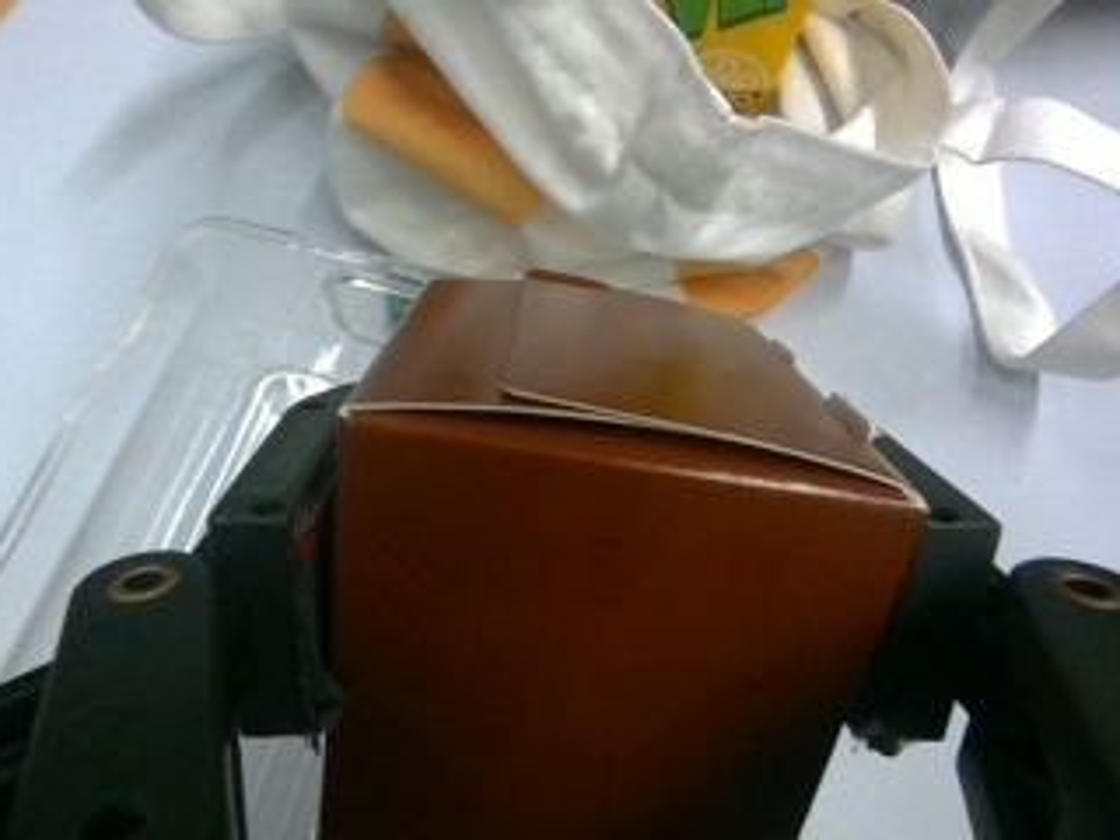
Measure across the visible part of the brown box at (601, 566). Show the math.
True span ≈ 5.5 cm
Edge pixels: (338, 554), (898, 581)
Span in the image = √((898 − 338)² + (581 − 554)²) = 561 px
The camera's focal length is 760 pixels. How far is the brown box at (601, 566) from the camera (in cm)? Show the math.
Depth = focal length × true span ÷ span in the image = 760 × 5.5 ÷ 561 = 7.5 cm
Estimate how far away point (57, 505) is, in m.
0.244
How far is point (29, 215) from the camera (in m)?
0.293
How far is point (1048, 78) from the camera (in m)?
0.338
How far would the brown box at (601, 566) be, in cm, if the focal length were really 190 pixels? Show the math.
Depth = focal length × true span ÷ span in the image = 190 × 5.5 ÷ 561 = 1.9 cm
